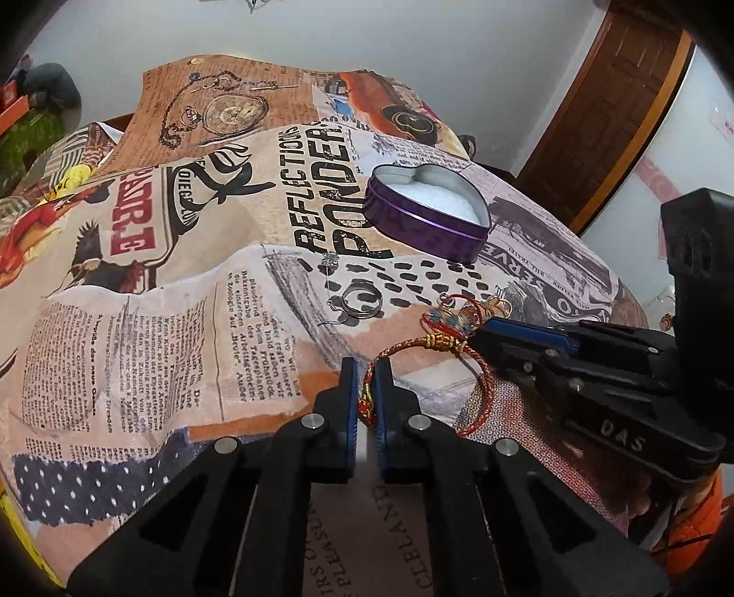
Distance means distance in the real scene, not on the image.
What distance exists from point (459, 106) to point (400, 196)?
1727 millimetres

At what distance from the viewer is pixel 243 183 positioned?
0.637ft

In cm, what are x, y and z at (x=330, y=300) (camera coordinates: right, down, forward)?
(-1.9, 0.2, 14.7)

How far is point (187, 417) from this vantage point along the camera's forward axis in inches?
3.42

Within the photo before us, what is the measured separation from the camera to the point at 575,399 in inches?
3.00

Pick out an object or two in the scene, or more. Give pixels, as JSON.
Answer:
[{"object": "wooden door", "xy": [609, 106]}, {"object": "silver ring", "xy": [361, 298]}]

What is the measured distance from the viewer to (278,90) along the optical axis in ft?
1.444

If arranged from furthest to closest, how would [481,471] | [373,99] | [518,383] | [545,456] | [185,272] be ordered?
[373,99]
[185,272]
[518,383]
[545,456]
[481,471]

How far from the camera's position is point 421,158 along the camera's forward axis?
0.299 m

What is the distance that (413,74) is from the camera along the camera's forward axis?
1.169 metres

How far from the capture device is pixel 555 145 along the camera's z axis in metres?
1.474

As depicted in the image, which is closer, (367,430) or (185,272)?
(367,430)

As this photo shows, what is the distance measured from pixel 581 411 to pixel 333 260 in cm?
15.0

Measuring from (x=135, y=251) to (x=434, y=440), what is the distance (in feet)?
0.701

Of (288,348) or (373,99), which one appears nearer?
(288,348)

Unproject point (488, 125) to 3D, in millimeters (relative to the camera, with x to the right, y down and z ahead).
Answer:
(830, -1169, 1554)

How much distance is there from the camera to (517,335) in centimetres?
12.4

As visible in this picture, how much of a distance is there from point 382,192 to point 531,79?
2.030 m
